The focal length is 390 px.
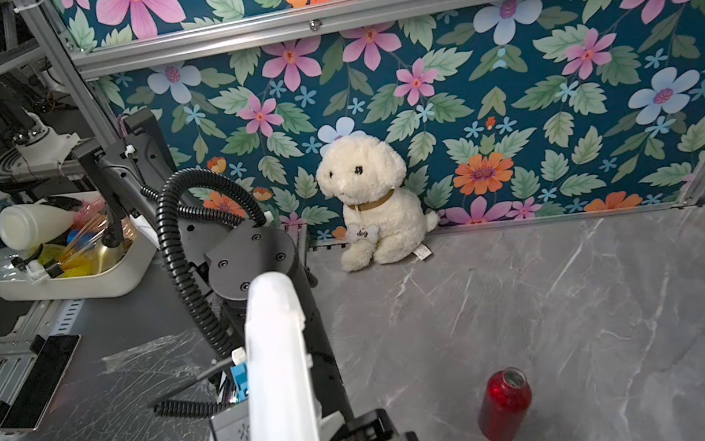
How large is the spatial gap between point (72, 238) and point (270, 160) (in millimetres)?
480

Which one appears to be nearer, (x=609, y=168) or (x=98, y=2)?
(x=98, y=2)

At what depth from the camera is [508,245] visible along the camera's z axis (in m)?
0.747

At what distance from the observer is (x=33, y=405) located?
1.908 feet

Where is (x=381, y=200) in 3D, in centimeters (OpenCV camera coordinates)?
(4.4, -3.0, 68.4)

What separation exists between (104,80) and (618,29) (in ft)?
2.521

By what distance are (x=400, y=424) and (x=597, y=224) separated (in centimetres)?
49.1

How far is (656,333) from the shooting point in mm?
611

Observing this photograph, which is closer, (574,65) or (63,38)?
(63,38)

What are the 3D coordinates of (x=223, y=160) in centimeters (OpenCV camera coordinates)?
(-24.3, -10.4, 70.8)

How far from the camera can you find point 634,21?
60.9cm

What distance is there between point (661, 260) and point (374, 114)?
0.508 meters

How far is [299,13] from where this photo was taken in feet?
1.744

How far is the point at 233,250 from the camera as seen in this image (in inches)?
9.80

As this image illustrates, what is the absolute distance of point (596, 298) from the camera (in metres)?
0.658

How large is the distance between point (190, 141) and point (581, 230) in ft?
2.330

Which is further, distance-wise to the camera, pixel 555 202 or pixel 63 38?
pixel 555 202

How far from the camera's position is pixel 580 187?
79.2 cm

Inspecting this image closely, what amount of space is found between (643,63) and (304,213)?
0.573 metres

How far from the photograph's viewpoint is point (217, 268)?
23.9 centimetres

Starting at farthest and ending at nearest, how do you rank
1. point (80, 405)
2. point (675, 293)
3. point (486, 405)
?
point (675, 293)
point (80, 405)
point (486, 405)

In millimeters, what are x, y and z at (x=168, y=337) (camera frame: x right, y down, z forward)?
(-338, 200, 660)

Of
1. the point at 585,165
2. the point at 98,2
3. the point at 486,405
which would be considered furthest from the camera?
the point at 585,165
